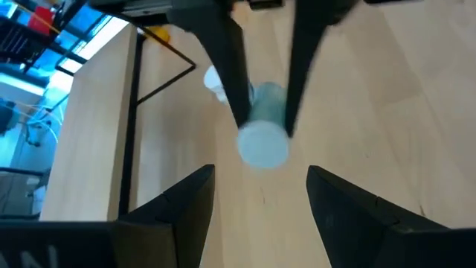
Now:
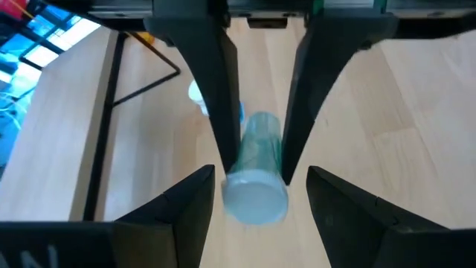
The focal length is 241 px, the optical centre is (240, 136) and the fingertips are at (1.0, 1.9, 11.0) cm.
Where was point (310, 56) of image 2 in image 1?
[298, 22]
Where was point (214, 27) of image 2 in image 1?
[220, 12]
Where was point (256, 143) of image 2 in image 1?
[264, 104]
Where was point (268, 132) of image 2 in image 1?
[275, 97]
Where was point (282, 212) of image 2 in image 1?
[286, 156]
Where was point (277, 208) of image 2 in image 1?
[281, 152]
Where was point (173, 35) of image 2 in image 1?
[189, 22]
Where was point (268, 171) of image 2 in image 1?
[273, 122]
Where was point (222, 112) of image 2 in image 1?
[234, 81]
